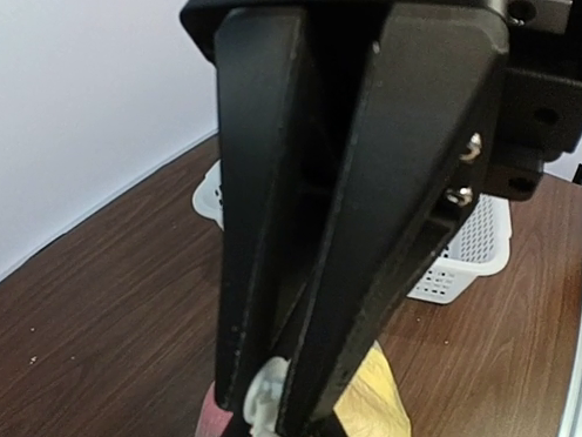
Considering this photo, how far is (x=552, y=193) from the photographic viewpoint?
1.914 ft

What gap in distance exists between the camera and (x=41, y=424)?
32.2 centimetres

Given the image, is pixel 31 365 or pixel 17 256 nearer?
pixel 31 365

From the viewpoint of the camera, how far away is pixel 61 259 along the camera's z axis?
51.4 centimetres

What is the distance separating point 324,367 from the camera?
6.2 cm

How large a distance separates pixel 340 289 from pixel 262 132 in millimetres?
30

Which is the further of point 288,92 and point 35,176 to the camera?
point 35,176

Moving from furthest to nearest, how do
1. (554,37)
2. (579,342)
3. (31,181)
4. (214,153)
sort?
(214,153)
(31,181)
(579,342)
(554,37)

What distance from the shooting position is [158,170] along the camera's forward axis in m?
0.680

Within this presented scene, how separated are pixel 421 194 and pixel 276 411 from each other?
0.156ft

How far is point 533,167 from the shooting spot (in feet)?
0.288

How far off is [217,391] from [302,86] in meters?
0.060

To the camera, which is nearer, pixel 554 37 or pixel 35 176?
pixel 554 37

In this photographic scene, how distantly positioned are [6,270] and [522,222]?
0.798 m

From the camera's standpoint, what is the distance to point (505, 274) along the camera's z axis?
46.1cm

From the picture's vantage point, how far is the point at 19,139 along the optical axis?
0.473 meters

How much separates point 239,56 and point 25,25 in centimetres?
55.7

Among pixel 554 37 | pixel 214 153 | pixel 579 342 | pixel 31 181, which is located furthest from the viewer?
pixel 214 153

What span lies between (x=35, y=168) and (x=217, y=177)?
0.302 m

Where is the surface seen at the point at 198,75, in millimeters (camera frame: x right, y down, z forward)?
(-180, -279, 723)

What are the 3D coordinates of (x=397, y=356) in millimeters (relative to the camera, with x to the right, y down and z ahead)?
(112, 145, 388)

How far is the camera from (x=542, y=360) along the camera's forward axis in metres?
0.362

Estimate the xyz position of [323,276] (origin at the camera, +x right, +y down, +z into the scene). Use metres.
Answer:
(0.005, 0.009, 0.062)
